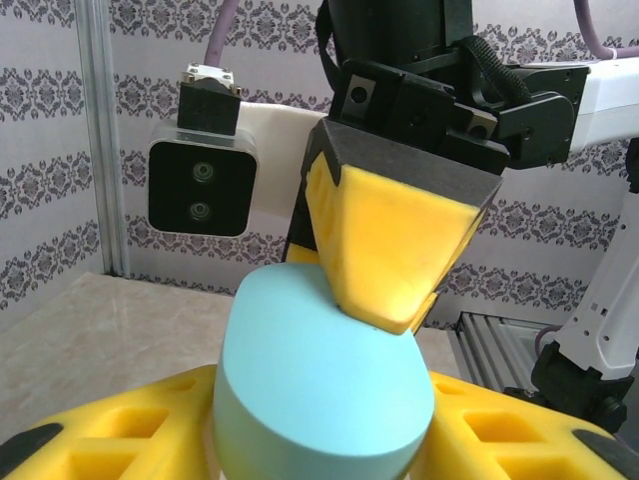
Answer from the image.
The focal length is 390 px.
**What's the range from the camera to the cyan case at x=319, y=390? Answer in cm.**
It's 6.3 cm away.

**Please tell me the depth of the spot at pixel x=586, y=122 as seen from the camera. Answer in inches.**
Around 9.6 in.

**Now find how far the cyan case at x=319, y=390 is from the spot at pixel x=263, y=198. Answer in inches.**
Estimated: 4.9 in.

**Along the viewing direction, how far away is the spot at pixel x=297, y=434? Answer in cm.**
5.5 cm or so.

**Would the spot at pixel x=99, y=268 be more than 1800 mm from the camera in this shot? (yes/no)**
No.

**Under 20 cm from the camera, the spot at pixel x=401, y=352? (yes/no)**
Yes.

